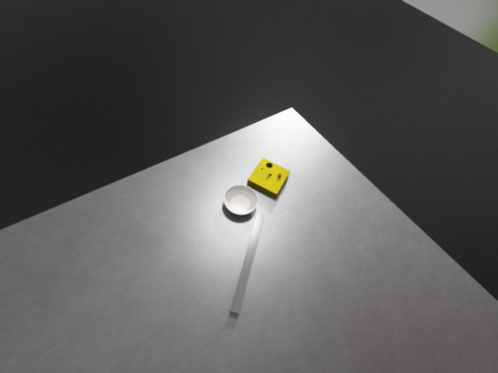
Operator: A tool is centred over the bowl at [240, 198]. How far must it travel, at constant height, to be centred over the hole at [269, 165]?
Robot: ~154 mm
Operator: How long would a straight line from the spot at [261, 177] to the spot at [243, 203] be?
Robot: ~96 mm
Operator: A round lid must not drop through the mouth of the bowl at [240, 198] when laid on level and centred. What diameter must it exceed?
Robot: ~92 mm
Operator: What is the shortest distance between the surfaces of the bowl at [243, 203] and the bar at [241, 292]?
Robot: ~13 mm
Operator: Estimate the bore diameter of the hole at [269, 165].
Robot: ~21 mm
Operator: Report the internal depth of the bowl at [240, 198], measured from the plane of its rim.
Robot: ~25 mm
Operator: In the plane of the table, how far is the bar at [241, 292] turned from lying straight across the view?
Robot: ~75 deg
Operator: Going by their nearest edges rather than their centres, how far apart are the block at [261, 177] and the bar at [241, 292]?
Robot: ~71 mm
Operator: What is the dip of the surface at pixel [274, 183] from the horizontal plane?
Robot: ~0 deg
